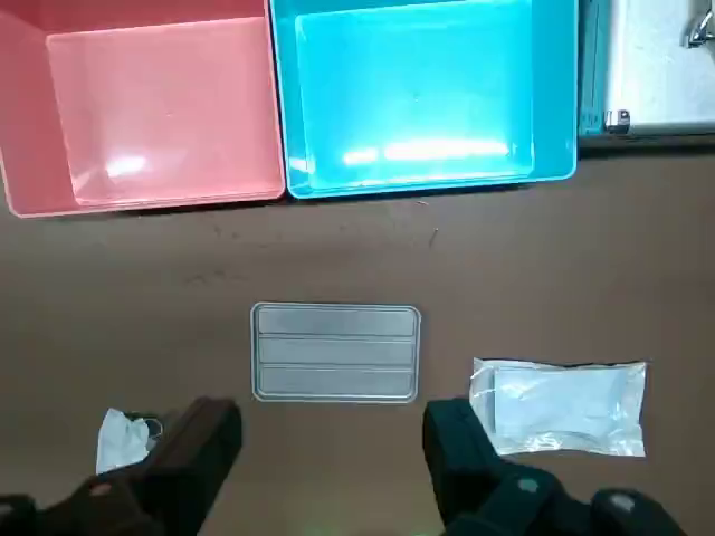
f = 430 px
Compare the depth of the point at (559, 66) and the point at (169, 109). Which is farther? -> The point at (169, 109)
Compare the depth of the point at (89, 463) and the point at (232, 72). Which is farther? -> The point at (89, 463)
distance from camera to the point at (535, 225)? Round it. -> 58 cm
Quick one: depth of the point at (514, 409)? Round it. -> 60 cm
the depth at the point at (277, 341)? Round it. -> 62 cm
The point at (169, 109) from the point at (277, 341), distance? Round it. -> 34 cm
